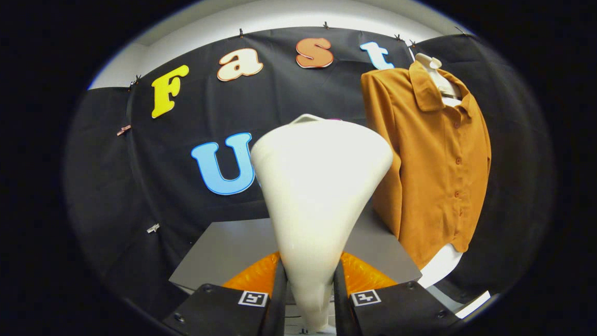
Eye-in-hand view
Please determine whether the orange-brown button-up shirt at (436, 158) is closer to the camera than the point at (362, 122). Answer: yes
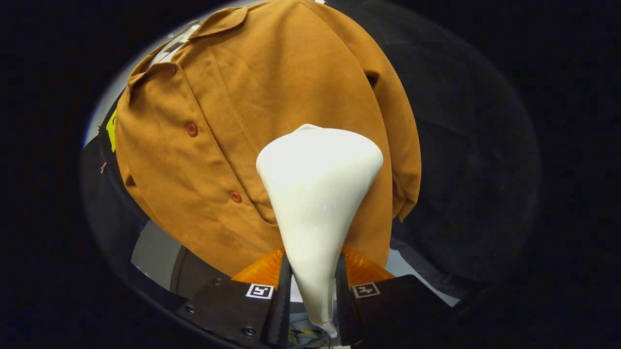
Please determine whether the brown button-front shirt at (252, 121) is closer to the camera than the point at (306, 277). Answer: no
